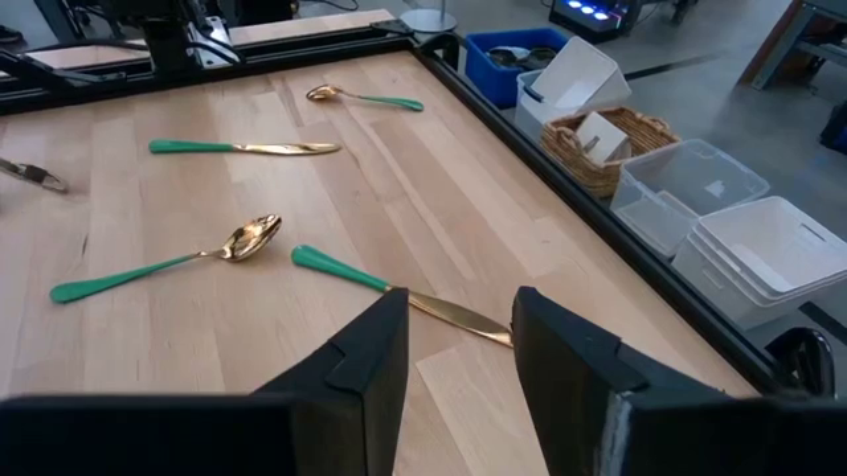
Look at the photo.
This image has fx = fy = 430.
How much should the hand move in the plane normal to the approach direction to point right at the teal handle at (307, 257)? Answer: Left 4.7in, down 4.1in
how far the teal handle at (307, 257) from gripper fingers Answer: Around 12.7in
